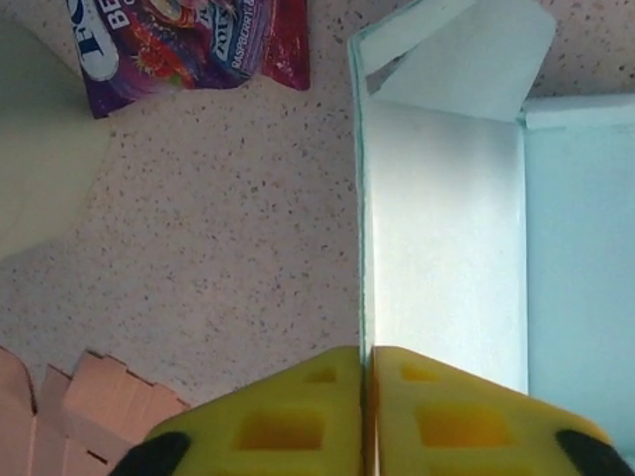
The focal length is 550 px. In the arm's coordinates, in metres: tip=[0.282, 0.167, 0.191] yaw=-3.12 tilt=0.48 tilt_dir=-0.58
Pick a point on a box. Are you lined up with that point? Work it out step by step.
Box: at (598, 253)
Where the gripper would land: (511, 190)
Gap right in the picture ≈ 0.035 m
Gap up in the picture ≈ -0.027 m
Picture right, in the arm's axes = (cos(yaw), sin(yaw)) = (cos(-3.12), sin(-3.12)) = (-1.000, -0.022)
Picture up, in the arm's axes = (-sin(yaw), cos(yaw)) = (0.022, -1.000)
Move = gap right × picture right + gap up × picture up = 0.035 × (-1.000, -0.022) + (-0.027) × (0.022, -1.000) = (-0.036, 0.026) m
Target = tip + move = (0.282, 0.167) + (-0.036, 0.026) = (0.246, 0.193) m
Length of the move = √((-0.036)² + 0.026²) = 0.044 m
Lined up (within 0.02 m)? 0.044 ≥ 0.02, so no
